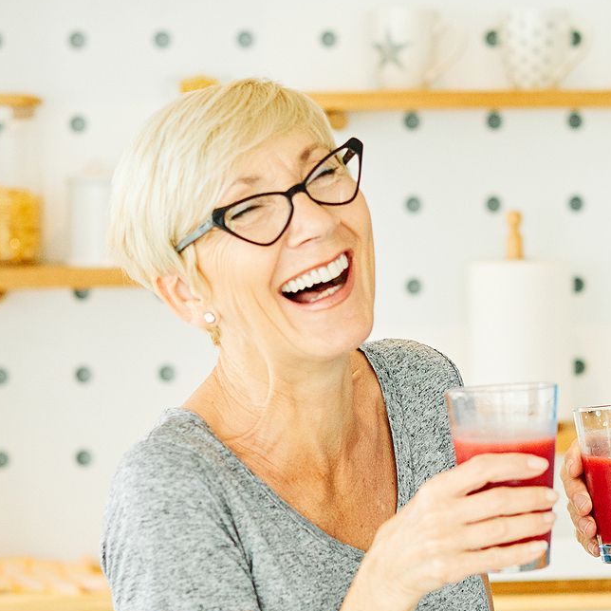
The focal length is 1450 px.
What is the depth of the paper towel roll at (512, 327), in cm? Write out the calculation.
Opposite edges: (561, 264), (561, 414)
Real size ≈ 30.1 cm
Size in pixels = 414 - 264 = 150 px
Distance from the camera = focal length * real size / size in pixels = 1450 * 30.1 / 150 = 291.0 cm
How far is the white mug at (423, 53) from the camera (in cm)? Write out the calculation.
Opposite edges: (369, 44), (464, 44)
Real size ≈ 18.9 cm
Size in pixels = 464 - 369 = 95 px
Distance from the camera = focal length * real size / size in pixels = 1450 * 18.9 / 95 = 288.5 cm
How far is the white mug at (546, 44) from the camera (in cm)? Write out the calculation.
Opposite edges: (498, 48), (586, 48)
Real size ≈ 17.7 cm
Size in pixels = 586 - 498 = 88 px
Distance from the camera = focal length * real size / size in pixels = 1450 * 17.7 / 88 = 291.6 cm
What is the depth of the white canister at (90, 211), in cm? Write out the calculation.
Opposite edges: (90, 166), (90, 267)
Real size ≈ 20.0 cm
Size in pixels = 267 - 166 = 101 px
Distance from the camera = focal length * real size / size in pixels = 1450 * 20.0 / 101 = 287.1 cm
